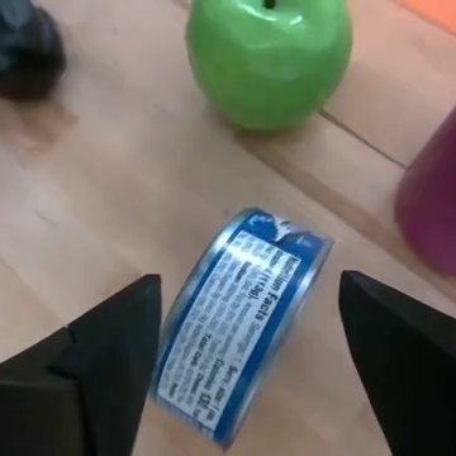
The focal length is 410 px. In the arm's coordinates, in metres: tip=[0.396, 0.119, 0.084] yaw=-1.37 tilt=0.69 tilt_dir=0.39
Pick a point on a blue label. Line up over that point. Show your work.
Blue label: at (242, 323)
Spot straight below the gripper: (263, 300)
Error right in the image ≈ -0.006 m
Error up in the image ≈ -0.007 m
Image right, in the arm's axes = (cos(yaw), sin(yaw)) = (cos(-1.37), sin(-1.37)) = (0.199, -0.980)
Image up, in the arm's axes = (-sin(yaw), cos(yaw)) = (0.980, 0.199)
Move = error right × image right + error up × image up = -0.006 × (0.199, -0.980) + (-0.007) × (0.980, 0.199) = (-0.008, 0.004) m
Goal = tip + move = (0.396, 0.119) + (-0.008, 0.004) = (0.388, 0.123) m
Distance to move = √((-0.008)² + 0.004²) = 0.009 m
Lined up to begin with (within 0.02 m)? 0.009 < 0.02, so yes
